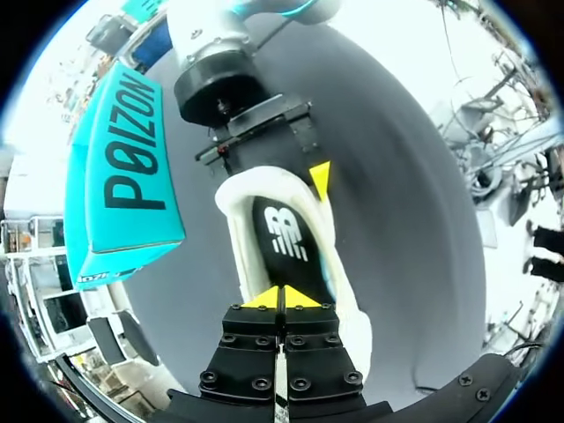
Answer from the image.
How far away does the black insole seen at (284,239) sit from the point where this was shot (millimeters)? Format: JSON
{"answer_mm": 180}

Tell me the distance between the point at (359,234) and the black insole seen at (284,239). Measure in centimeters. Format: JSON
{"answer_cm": 8.7}

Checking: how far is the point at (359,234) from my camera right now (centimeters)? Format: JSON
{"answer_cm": 19.8}

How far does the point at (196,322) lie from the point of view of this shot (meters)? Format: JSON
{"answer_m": 0.256}

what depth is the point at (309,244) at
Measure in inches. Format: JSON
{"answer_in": 6.8}

